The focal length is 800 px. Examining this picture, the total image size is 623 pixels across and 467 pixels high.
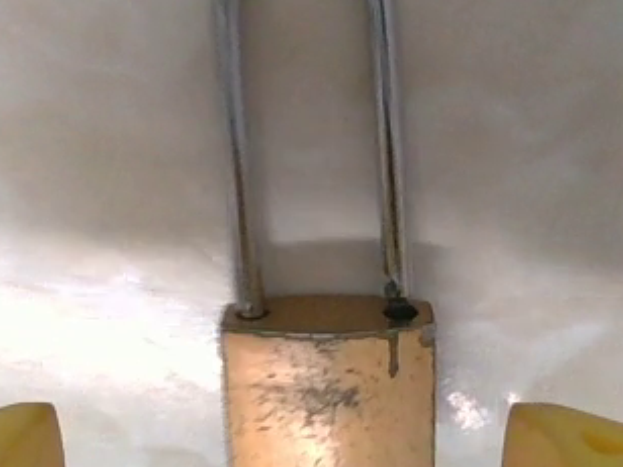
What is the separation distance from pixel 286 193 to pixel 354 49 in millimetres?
23

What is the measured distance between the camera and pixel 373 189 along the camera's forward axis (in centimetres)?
11.4

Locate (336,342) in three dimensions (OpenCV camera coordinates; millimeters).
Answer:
(3, 14, 109)

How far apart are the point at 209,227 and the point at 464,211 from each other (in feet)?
0.121

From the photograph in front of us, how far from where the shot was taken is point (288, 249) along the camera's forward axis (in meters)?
0.118

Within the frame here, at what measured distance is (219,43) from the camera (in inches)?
4.20

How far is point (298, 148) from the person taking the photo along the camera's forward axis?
0.368 ft

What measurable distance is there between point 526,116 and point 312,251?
1.42 inches

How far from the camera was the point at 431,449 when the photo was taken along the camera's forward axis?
11.7cm

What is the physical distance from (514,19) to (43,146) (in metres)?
0.068

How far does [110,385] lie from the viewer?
12.8cm

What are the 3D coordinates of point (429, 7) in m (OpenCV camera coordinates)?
(0.016, -0.030, 0.104)

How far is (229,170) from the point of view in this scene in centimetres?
11.4

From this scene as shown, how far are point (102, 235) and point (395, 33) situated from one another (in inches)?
2.04

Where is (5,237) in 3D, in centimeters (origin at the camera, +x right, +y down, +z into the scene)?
(-4.6, 0.1, 11.8)

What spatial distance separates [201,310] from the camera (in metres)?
0.122

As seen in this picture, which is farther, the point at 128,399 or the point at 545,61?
the point at 128,399

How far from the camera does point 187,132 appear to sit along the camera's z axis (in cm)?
11.2

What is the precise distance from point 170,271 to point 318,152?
0.095 ft
